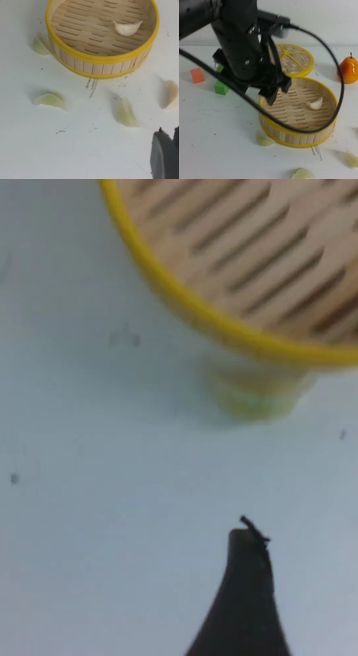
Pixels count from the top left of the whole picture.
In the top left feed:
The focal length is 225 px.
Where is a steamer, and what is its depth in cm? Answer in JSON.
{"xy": [101, 59], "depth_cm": 39.5}
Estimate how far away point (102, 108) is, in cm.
42.1
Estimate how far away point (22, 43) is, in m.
0.489
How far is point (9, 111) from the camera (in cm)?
41.9
